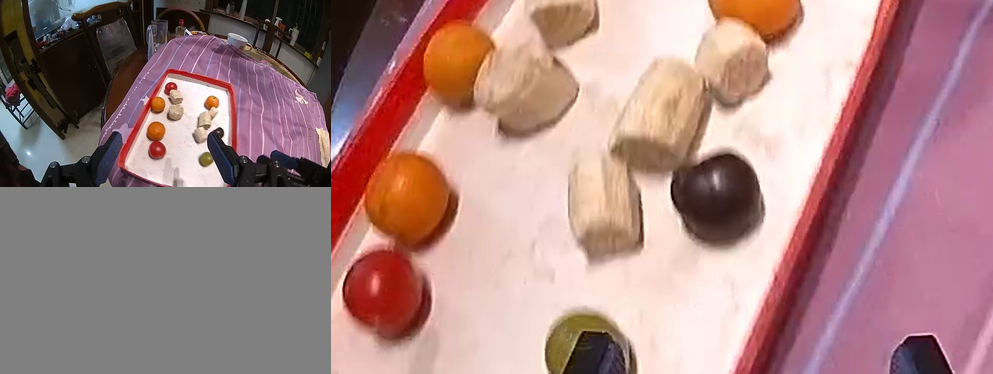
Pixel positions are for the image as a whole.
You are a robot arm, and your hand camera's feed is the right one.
grip width for the dark plum at <716, 197>: 27 mm
the dark plum at <716, 197> / the red-rimmed white tray at <862, 72> distance: 59 mm
camera depth of the dark plum at <716, 197>: 228 mm
